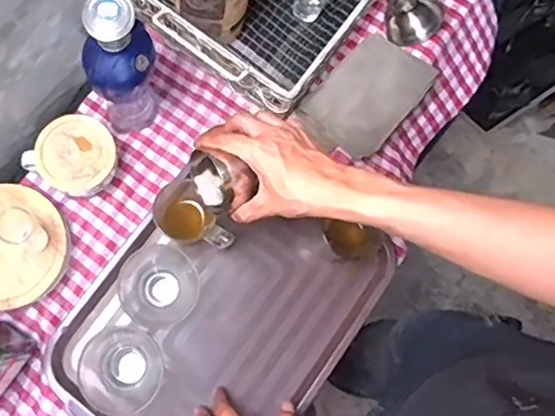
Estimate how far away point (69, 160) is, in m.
0.707
